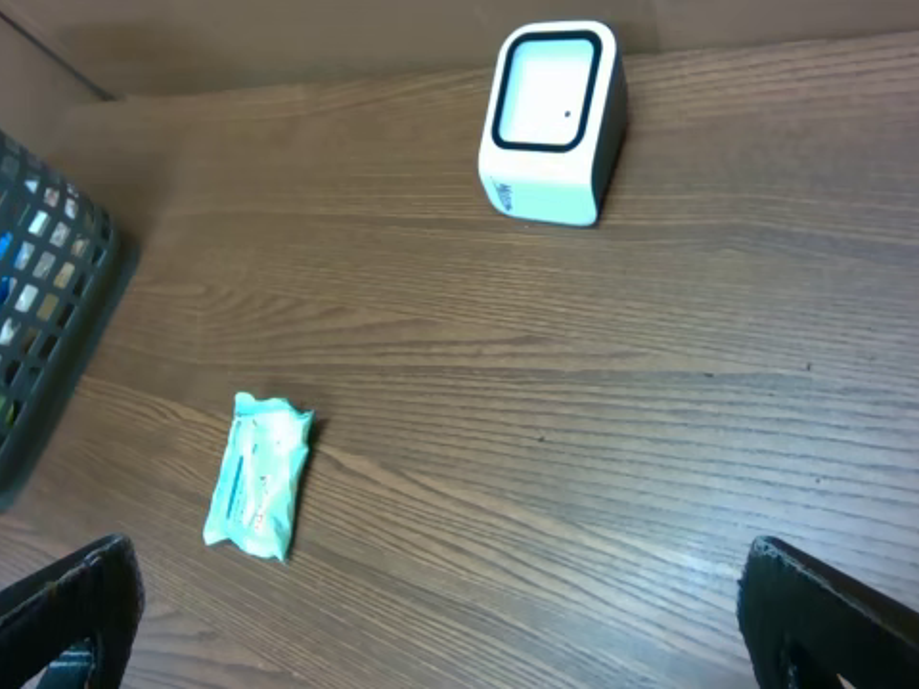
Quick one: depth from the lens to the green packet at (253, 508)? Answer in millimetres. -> 487 mm
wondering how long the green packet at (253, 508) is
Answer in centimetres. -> 12 cm
